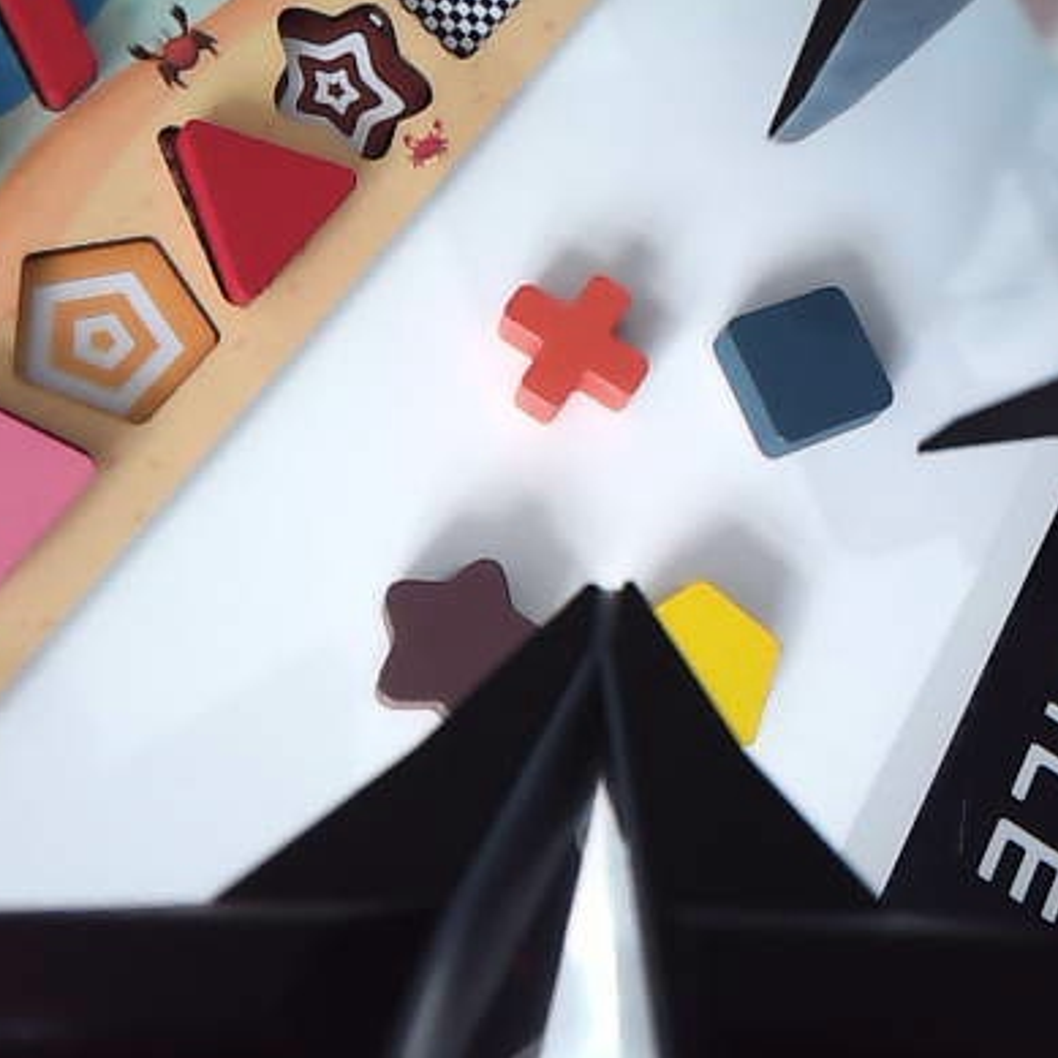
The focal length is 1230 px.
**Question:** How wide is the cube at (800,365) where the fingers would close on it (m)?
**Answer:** About 0.040m

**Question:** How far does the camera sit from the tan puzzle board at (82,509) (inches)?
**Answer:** About 10.7in

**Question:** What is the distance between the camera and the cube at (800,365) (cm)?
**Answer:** About 33.1cm

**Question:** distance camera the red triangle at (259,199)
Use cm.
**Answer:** About 29.2cm

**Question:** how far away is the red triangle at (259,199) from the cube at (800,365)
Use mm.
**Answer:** About 142mm

